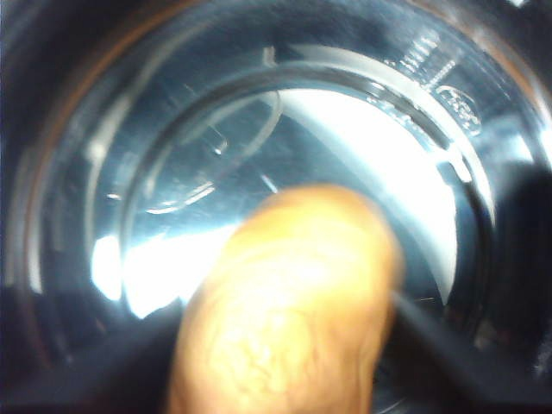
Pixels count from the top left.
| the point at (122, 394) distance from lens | 9 cm. |
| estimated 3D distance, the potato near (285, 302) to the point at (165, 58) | 10 cm. |
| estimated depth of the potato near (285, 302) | 8 cm. |
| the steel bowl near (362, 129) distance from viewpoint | 15 cm. |
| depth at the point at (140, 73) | 13 cm. |
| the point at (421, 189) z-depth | 15 cm. |
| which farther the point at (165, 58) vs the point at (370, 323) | The point at (165, 58). |
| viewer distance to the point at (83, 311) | 14 cm. |
